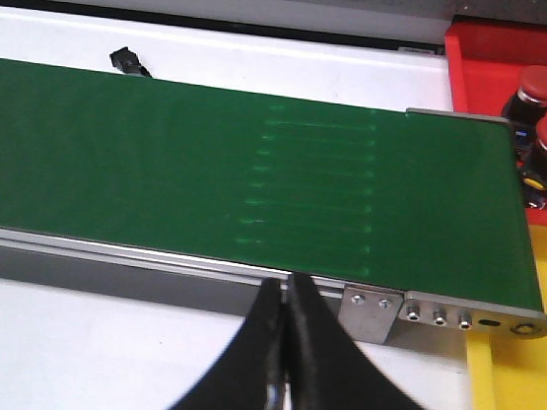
Based on this photo, what's the distance between the spot at 95,239 and the spot at 541,369?
A) 58.6 cm
B) 41.2 cm
C) 29.0 cm
D) 83.4 cm
Answer: C)
Please give distance of the spot at 261,39 from the spot at 152,278.
A) 131.2 cm
B) 31.9 cm
C) 64.7 cm
Answer: B)
How far is the spot at 304,147 from the spot at 52,62?
A) 31.6 cm
B) 48.0 cm
Answer: A)
What's the camera depth reading for the spot at 213,20?
A) 19.5 cm
B) 53.5 cm
C) 32.3 cm
D) 11.7 cm
Answer: B)
What's the range from the camera to the spot at 152,278?
A) 16.8 cm
B) 4.9 cm
C) 9.1 cm
D) 31.1 cm
Answer: D)
